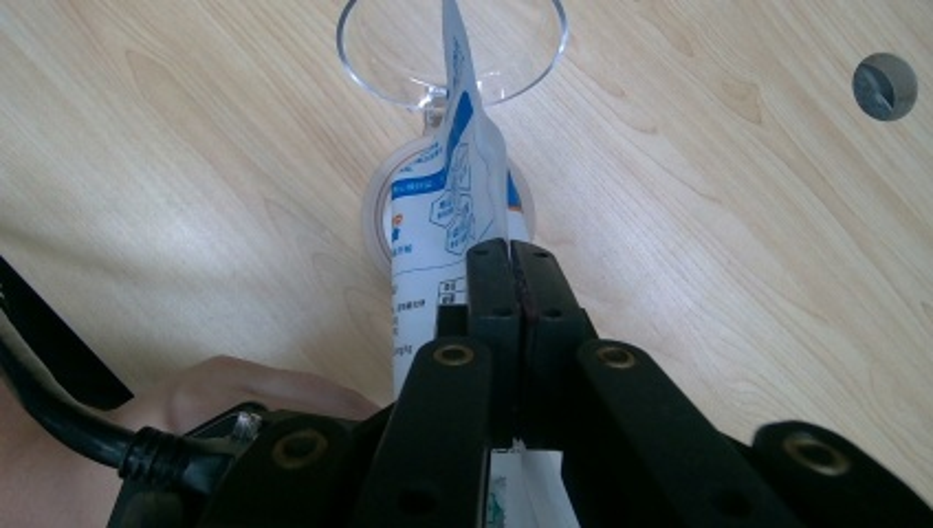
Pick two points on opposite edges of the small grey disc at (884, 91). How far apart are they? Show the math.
True size ≈ 4.7 cm
Edges: (884, 53), (884, 119)
Size in pixels = 119 - 53 = 66 px
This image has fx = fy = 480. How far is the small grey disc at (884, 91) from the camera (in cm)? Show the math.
Depth = focal length · true size / size in pixels = 480 · 4.7 / 66 = 34.2 cm
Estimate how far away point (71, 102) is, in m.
0.29
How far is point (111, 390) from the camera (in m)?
0.30
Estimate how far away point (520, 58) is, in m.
0.32
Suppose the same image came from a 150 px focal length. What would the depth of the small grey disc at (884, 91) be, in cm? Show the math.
Depth = focal length · true size / size in pixels = 150 · 4.7 / 66 = 10.7 cm
